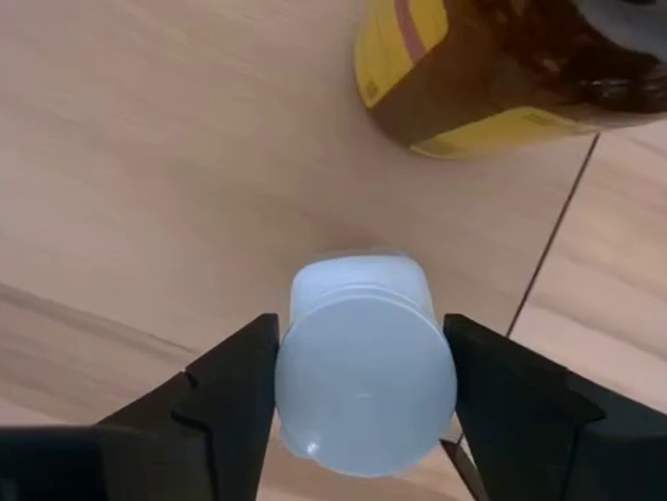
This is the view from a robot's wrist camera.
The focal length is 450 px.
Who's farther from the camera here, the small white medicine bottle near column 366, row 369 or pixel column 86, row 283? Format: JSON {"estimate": "pixel column 86, row 283"}
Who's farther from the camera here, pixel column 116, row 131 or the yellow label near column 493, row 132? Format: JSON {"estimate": "pixel column 116, row 131"}
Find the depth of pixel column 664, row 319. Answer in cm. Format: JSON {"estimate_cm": 25.1}
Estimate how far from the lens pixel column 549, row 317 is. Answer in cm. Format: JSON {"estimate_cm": 24.4}
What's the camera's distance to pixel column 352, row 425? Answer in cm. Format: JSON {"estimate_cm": 9.7}
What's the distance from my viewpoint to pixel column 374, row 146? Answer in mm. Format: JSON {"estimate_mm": 180}
